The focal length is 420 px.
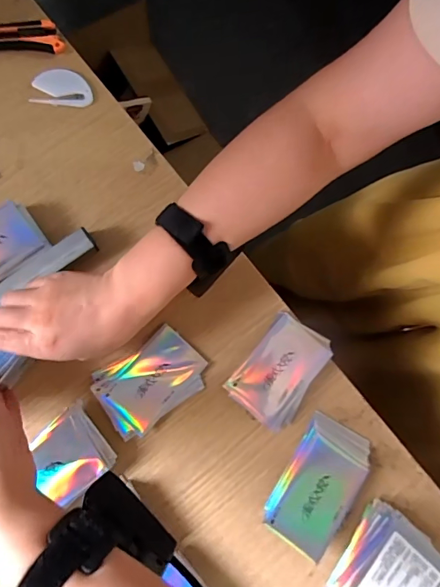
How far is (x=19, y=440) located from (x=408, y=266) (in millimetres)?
465

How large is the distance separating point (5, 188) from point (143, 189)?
154 mm

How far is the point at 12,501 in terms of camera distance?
260 mm

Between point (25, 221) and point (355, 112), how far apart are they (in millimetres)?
323

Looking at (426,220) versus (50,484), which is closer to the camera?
(50,484)

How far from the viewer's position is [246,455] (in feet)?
1.470

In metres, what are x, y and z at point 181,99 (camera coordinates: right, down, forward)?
(-0.111, -0.540, 1.082)

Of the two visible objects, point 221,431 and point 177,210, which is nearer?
point 177,210

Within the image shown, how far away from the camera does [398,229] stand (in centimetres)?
55.2

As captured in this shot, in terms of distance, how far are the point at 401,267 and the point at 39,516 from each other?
0.474 meters

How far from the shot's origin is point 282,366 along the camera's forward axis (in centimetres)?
44.1

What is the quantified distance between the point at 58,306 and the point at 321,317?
61.8cm

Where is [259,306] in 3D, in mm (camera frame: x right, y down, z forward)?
(36, 7, 465)

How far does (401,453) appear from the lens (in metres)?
0.475

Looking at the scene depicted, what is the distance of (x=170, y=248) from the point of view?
0.346 metres

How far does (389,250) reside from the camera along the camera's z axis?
0.572m

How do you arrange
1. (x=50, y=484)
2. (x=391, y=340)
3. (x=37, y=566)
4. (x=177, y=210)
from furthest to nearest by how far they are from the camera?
(x=391, y=340)
(x=50, y=484)
(x=177, y=210)
(x=37, y=566)

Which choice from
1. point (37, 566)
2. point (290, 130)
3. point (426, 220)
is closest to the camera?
point (37, 566)

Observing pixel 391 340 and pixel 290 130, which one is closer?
pixel 290 130

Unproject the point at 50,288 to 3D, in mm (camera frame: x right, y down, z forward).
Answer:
(-153, -9, 360)

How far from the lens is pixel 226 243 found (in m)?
0.359

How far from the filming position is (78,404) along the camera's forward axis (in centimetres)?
42.2

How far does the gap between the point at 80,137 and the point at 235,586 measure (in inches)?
18.86
